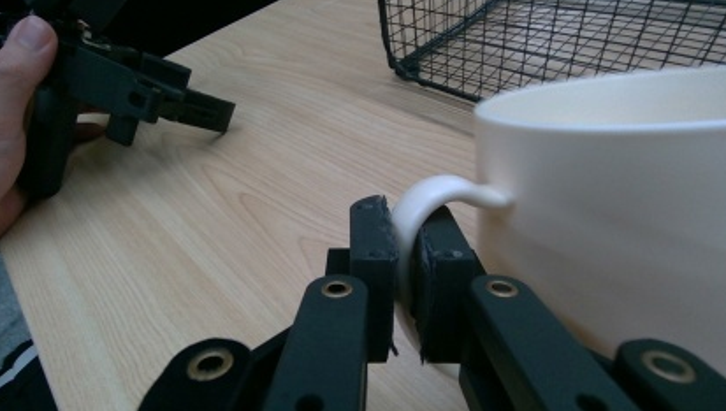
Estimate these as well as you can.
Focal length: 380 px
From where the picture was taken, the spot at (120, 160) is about 292 millimeters away.
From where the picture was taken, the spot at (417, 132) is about 255 millimeters away.
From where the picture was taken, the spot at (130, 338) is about 184 millimeters away.
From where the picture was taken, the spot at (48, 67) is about 216 millimeters away.
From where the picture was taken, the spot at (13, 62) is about 203 millimeters away.
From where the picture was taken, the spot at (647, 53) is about 267 millimeters away.
